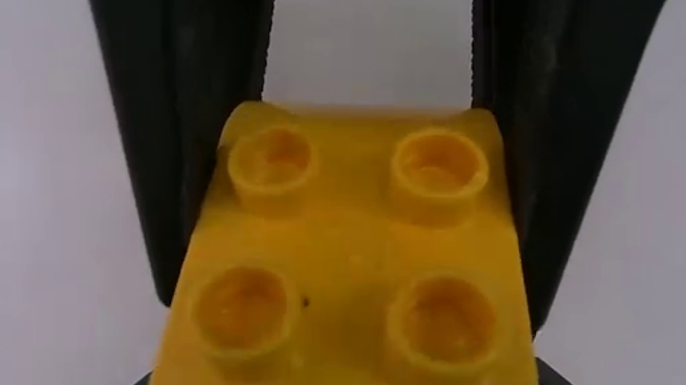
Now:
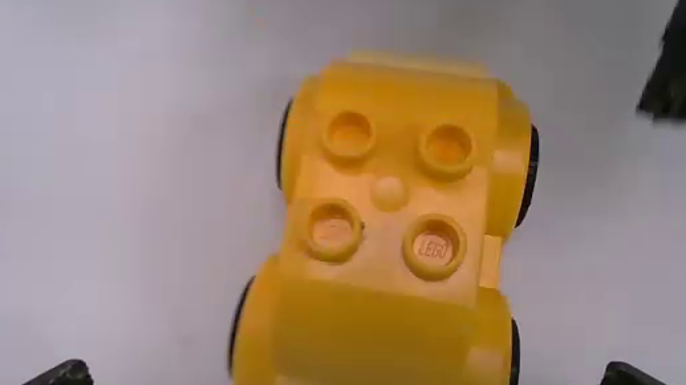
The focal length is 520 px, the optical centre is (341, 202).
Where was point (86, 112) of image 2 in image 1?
out of view
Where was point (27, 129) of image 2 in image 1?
out of view
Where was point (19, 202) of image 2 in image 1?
out of view
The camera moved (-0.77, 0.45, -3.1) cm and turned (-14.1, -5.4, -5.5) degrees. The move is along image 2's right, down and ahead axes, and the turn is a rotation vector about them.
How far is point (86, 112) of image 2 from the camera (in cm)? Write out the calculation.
Match in image 1: out of view, so can't triangulate
Depth ≈ 15.6 cm
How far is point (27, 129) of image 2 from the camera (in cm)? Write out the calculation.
Match in image 1: out of view, so can't triangulate
Depth ≈ 15.5 cm
